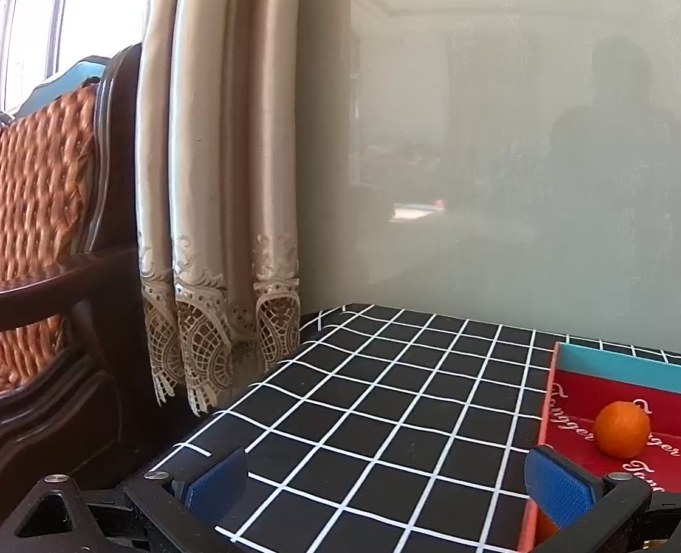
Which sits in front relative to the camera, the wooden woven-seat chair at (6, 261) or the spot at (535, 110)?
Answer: spot at (535, 110)
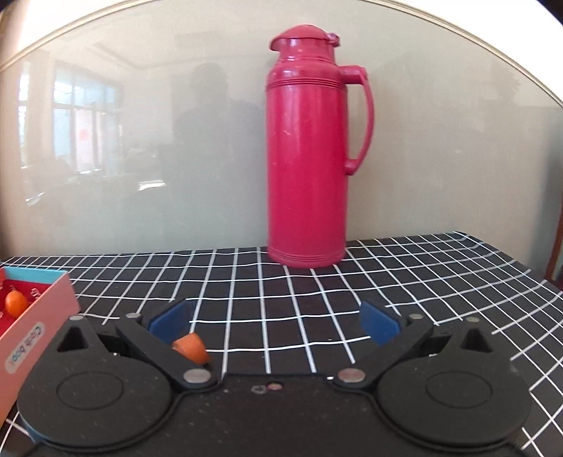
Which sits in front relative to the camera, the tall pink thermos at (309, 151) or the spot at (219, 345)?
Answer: spot at (219, 345)
